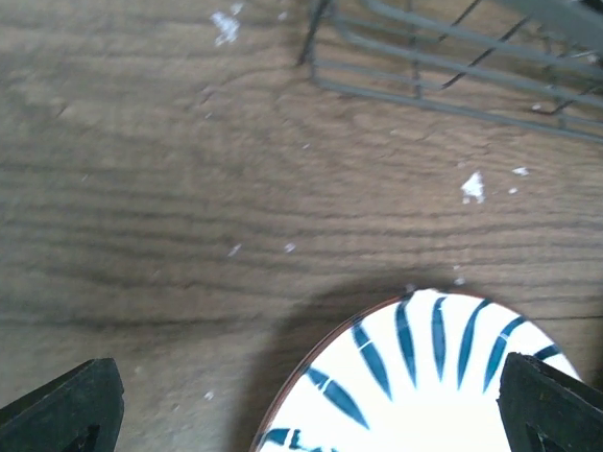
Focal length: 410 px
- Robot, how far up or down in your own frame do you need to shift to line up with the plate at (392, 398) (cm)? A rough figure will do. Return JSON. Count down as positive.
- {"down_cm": 8}
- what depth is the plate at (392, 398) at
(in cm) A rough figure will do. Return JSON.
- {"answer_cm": 19}
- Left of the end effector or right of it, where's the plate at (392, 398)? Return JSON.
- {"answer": "right"}
